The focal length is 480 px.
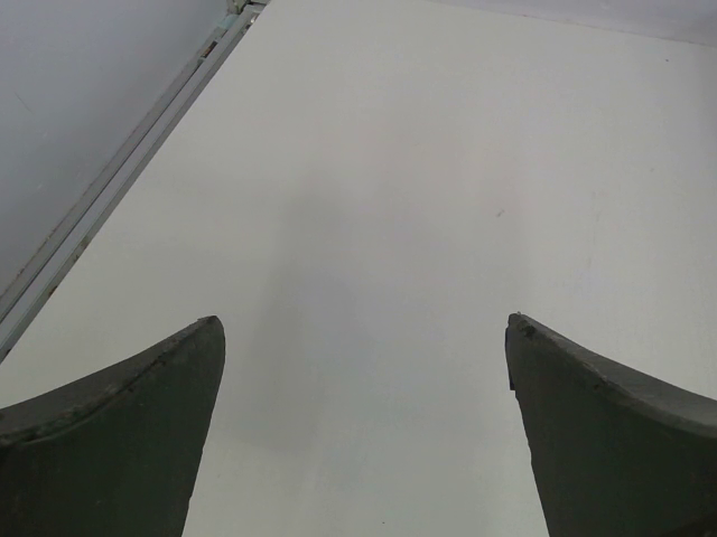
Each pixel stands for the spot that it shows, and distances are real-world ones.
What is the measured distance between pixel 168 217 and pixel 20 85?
0.12m

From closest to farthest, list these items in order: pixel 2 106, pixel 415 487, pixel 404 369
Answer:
pixel 415 487, pixel 404 369, pixel 2 106

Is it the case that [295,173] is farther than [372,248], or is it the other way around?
[295,173]

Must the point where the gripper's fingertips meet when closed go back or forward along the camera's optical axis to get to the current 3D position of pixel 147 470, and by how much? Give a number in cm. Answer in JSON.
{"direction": "back", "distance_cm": 5.3}

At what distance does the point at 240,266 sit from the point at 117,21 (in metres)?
0.23

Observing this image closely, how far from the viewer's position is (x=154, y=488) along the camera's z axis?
10.0 cm

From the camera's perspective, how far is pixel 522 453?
227 mm

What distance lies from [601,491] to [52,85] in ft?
1.25

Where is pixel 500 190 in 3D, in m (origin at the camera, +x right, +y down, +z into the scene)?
(0.096, -0.053, 0.322)

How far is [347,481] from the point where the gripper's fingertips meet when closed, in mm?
107

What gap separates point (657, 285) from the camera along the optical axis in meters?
0.28

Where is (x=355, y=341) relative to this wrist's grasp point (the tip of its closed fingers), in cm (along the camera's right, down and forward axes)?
(-0.3, 2.1, 11.1)

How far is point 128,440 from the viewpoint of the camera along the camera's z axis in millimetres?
89

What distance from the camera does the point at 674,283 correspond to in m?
0.28

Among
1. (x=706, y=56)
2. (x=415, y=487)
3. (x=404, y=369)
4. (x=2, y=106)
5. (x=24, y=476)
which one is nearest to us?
(x=24, y=476)

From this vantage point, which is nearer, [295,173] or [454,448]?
[454,448]

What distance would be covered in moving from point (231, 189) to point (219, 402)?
145 millimetres

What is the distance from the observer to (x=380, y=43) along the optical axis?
1.375 ft

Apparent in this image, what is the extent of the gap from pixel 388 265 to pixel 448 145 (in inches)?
4.53

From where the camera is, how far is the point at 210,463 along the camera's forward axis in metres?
0.23

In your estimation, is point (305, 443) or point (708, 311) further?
point (708, 311)

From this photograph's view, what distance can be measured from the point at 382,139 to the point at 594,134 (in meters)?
0.16

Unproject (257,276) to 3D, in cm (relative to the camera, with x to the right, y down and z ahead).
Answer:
(-5.9, 0.5, 28.3)

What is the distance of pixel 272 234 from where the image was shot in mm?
301

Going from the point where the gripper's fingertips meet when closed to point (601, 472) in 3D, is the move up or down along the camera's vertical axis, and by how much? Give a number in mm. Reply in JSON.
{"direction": "down", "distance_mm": 20}

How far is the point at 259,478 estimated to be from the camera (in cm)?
22.1

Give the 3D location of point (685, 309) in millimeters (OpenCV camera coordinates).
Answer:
(189, 24, 271)
